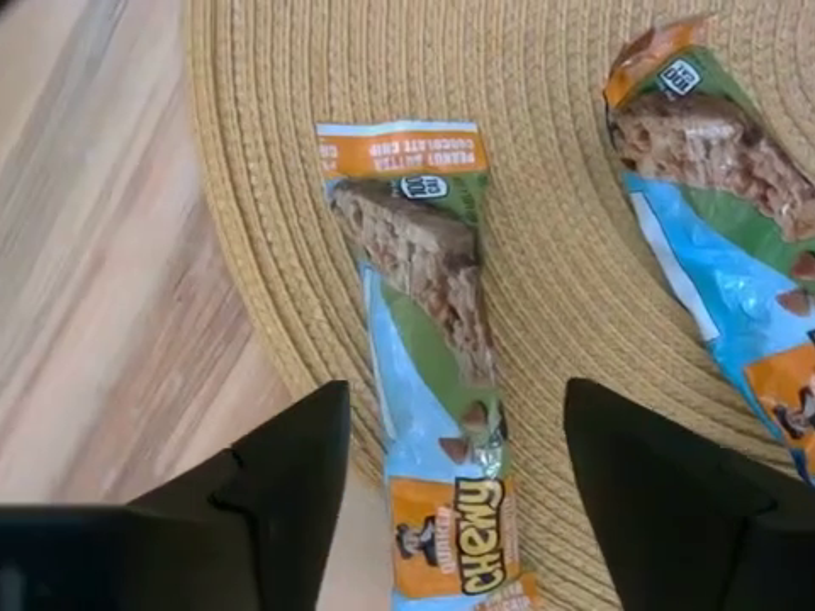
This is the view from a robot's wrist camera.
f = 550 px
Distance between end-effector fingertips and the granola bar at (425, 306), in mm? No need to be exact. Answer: 29 millimetres
